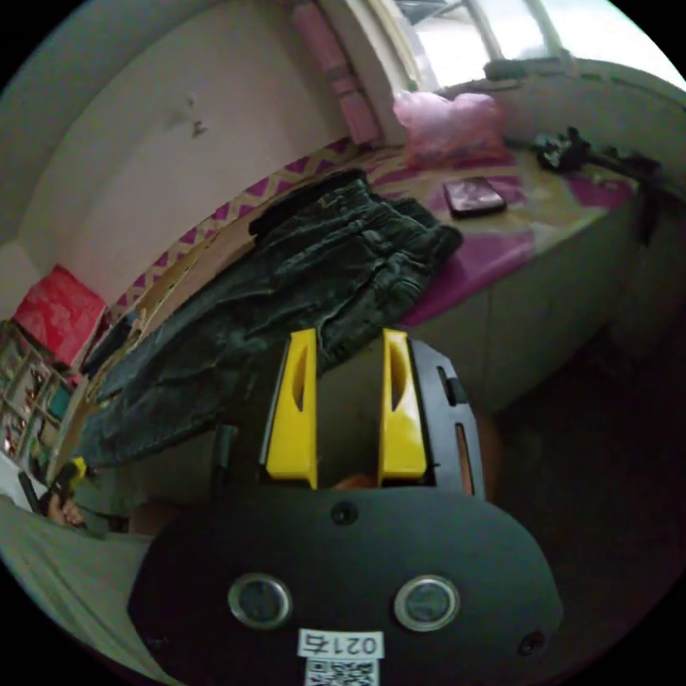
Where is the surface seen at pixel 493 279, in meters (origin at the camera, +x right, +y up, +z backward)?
(0.213, 0.089, -0.289)

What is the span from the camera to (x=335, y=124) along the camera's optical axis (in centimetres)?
153.2

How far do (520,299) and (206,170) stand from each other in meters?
2.43

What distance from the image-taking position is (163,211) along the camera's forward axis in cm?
165.5

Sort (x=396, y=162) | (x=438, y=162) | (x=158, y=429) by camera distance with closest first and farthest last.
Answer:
1. (x=158, y=429)
2. (x=438, y=162)
3. (x=396, y=162)

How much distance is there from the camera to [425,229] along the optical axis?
33.0 cm

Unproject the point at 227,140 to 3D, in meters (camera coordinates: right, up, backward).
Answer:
(-1.020, 1.721, -1.441)

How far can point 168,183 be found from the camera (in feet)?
4.97

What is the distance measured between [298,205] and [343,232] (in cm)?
37.0

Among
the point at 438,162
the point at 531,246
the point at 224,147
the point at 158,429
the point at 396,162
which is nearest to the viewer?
the point at 531,246

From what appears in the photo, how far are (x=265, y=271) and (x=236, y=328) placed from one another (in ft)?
0.69

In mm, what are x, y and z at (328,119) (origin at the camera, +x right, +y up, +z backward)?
(-149, 1933, -1493)

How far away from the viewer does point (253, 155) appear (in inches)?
62.68

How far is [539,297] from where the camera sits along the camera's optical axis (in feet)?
1.05

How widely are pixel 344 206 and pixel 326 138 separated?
5.904ft

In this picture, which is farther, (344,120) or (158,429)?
(344,120)

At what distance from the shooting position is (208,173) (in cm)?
158.4

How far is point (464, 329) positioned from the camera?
0.33 m

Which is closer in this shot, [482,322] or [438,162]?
[482,322]

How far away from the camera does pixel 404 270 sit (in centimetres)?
31.0

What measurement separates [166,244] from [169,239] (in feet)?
0.21

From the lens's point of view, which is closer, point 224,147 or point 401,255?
point 401,255

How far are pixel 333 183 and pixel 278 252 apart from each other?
294 millimetres
